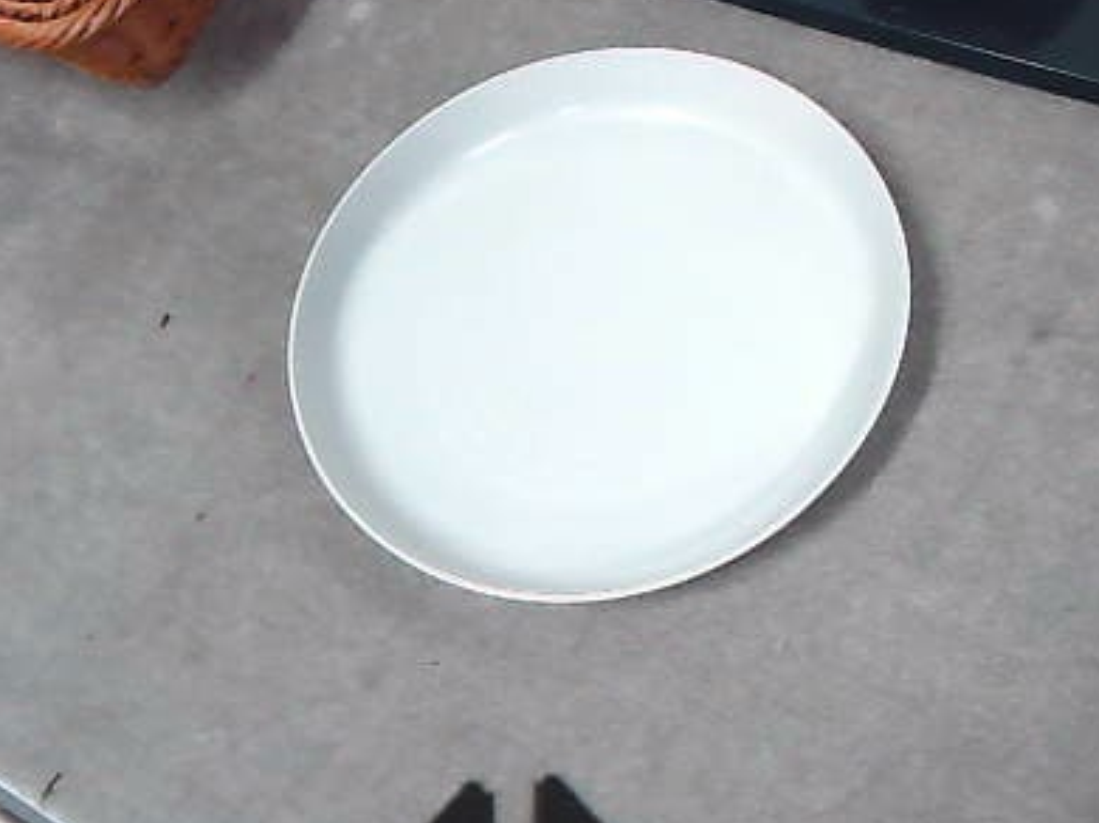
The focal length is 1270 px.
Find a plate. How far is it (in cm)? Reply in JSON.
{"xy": [601, 322], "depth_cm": 38.9}
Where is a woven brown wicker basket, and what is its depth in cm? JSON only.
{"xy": [125, 26], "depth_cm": 43.8}
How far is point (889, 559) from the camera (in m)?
0.343
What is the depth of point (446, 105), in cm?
41.5
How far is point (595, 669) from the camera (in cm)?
35.2
